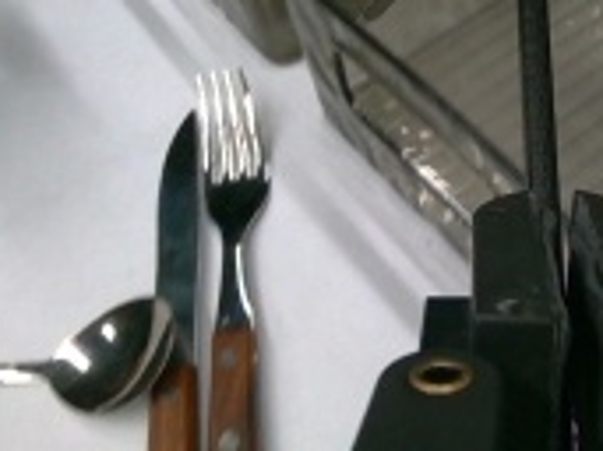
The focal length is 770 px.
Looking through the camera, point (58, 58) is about 14 inches away.
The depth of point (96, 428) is 10 inches.
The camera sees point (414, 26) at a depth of 12 inches.
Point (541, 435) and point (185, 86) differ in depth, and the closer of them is point (541, 435).
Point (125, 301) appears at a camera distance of 11 inches.
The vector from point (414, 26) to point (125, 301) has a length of 6 inches.
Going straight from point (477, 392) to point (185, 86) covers 11 inches.
